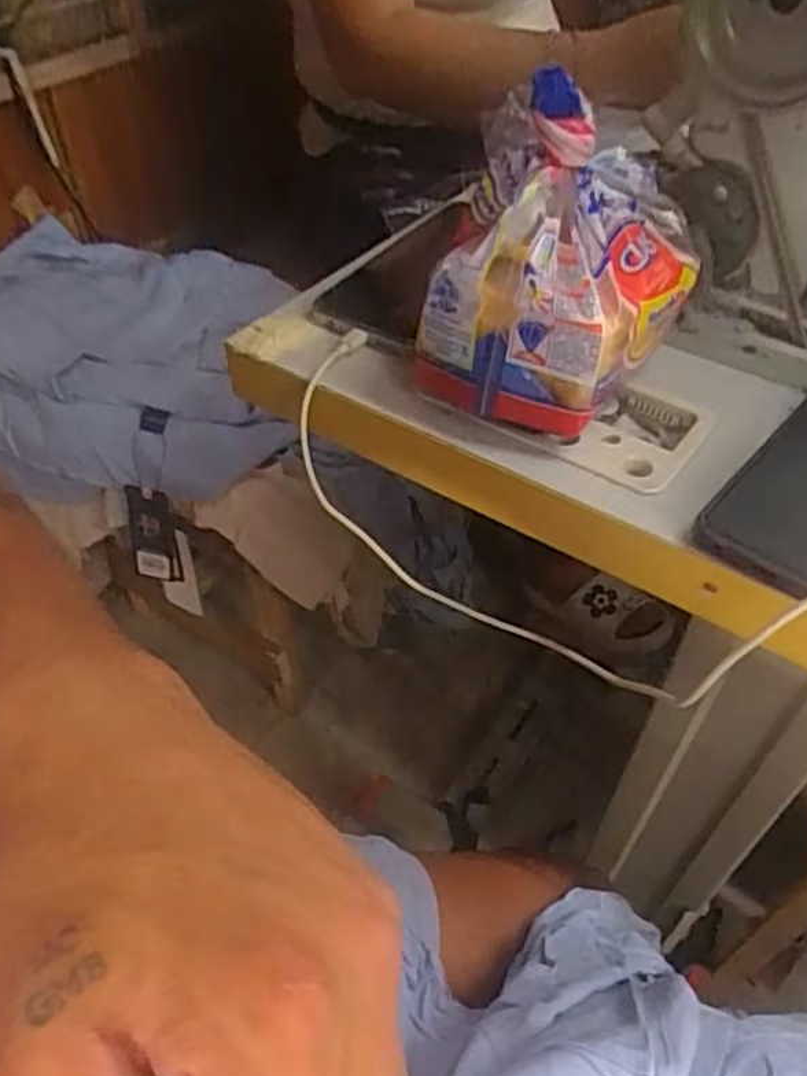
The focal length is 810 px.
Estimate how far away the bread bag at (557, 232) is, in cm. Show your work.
Edge pixels: (567, 74), (437, 400)
True size ≈ 17.5 cm
Size in the image = √((567 − 437)² + (400 − 74)²) = 351 px
Distance = focal length × true size ÷ size in the image = 810 × 17.5 ÷ 351 = 40.4 cm
